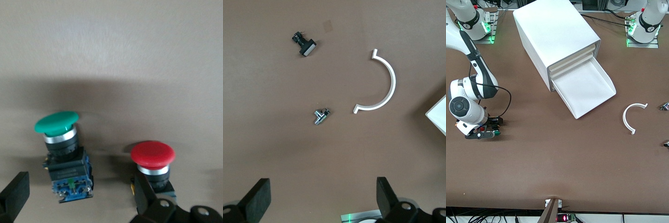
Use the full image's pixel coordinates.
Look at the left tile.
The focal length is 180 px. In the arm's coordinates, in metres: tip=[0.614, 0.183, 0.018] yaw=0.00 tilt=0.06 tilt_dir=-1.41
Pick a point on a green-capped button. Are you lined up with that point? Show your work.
Green-capped button: at (62, 139)
Spot straight below the gripper: (83, 177)
Offset right in the picture ≈ -0.017 m
Offset up in the picture ≈ 0.038 m
Picture right, in the arm's axes = (cos(yaw), sin(yaw)) = (cos(0.00), sin(0.00)) = (1.000, 0.000)
Picture up, in the arm's axes = (-sin(yaw), cos(yaw)) = (0.000, 1.000)
Move = offset right · picture right + offset up · picture up = -0.017 · (1.000, 0.000) + 0.038 · (0.000, 1.000) = (-0.017, 0.038) m
Target = tip + move = (0.614, 0.183) + (-0.017, 0.038) = (0.597, 0.221) m
Length of the move = √((-0.017)² + 0.038²) = 0.042 m
Lined up (within 0.02 m)? 0.042 ≥ 0.02, so no
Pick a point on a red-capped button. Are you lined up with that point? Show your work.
Red-capped button: at (153, 155)
Spot straight below the gripper: (83, 177)
Offset right in the picture ≈ 0.064 m
Offset up in the picture ≈ 0.020 m
Picture right, in the arm's axes = (cos(yaw), sin(yaw)) = (cos(0.00), sin(0.00)) = (1.000, 0.000)
Picture up, in the arm's axes = (-sin(yaw), cos(yaw)) = (0.000, 1.000)
Move = offset right · picture right + offset up · picture up = 0.064 · (1.000, 0.000) + 0.020 · (0.000, 1.000) = (0.064, 0.020) m
Target = tip + move = (0.614, 0.183) + (0.064, 0.020) = (0.678, 0.203) m
Length of the move = √(0.064² + 0.020²) = 0.067 m
Lined up (within 0.02 m)? 0.067 ≥ 0.02, so no
